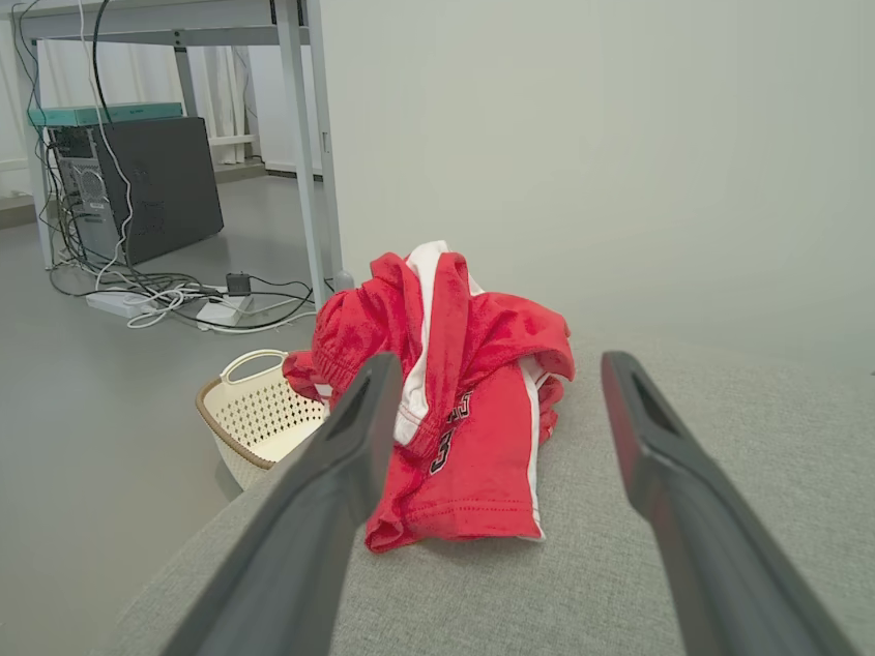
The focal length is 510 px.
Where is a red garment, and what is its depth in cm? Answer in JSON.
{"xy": [477, 340], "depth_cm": 31.5}
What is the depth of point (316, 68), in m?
0.87
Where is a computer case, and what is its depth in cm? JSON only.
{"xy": [161, 146], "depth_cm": 175.5}
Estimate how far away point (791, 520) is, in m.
0.28
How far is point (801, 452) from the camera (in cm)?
33.6
